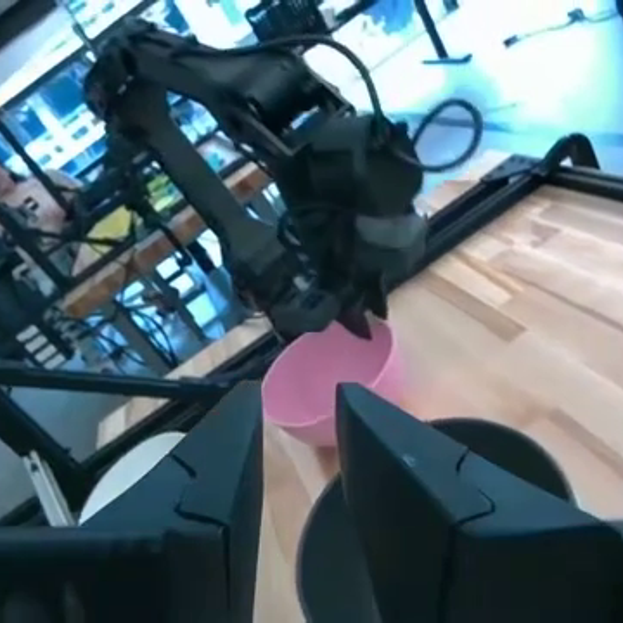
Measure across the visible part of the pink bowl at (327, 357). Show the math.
Real span ≈ 14.6 cm
Edges: (272, 421), (394, 336)
Span in the image = √((394 - 272)² + (421 - 336)²) = 149 px
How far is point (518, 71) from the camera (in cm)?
355.4
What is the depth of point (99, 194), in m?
2.03
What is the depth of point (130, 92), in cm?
58.6
